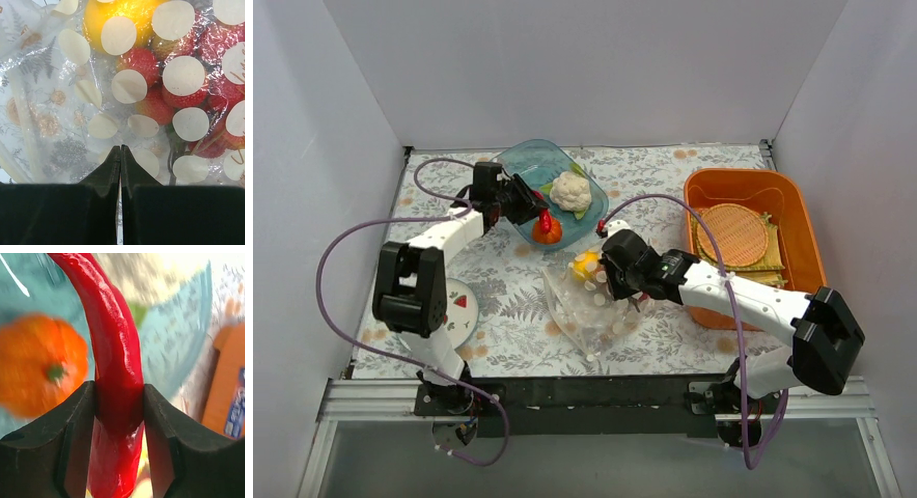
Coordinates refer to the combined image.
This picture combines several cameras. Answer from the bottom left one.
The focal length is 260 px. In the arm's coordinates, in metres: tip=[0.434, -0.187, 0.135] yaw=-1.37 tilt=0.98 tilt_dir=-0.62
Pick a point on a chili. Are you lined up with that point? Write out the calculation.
Chili: pixel (113, 347)
Where the gripper would land if lowered straight down: (64, 368)
Gap right in the picture ≈ -0.012 m (measured parallel to the ground, though from here the point appears right of the landing spot)
Gap up in the picture ≈ 0.027 m
Picture right, in the arm's axes = (cos(yaw), sin(yaw)) = (cos(-1.37), sin(-1.37)) = (0.199, -0.980)
Picture up, in the arm's axes = (-sin(yaw), cos(yaw)) = (0.980, 0.199)
Move = gap right × picture right + gap up × picture up = -0.012 × (0.199, -0.980) + 0.027 × (0.980, 0.199) = (0.024, 0.017) m
Target = tip + move = (0.434, -0.187) + (0.024, 0.017) = (0.458, -0.170) m
Length of the move = √(0.024² + 0.017²) = 0.029 m
Lined up (within 0.02 m)? 0.029 ≥ 0.02, so no
